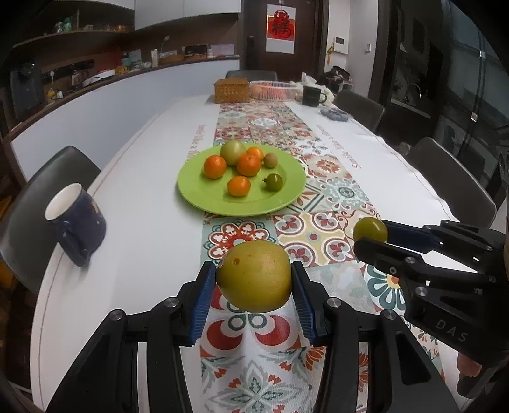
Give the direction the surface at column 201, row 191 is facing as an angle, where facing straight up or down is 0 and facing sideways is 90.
about 21°
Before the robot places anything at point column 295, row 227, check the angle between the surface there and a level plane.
about 0°
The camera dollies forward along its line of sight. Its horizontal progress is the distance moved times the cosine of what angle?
about 43°
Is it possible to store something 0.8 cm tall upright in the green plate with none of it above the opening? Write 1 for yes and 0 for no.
1
